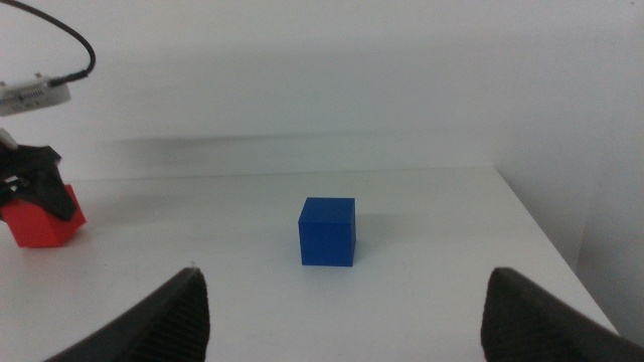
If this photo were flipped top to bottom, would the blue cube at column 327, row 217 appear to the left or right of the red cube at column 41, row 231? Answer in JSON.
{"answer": "right"}

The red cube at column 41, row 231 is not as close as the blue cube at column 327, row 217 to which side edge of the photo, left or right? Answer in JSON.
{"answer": "right"}

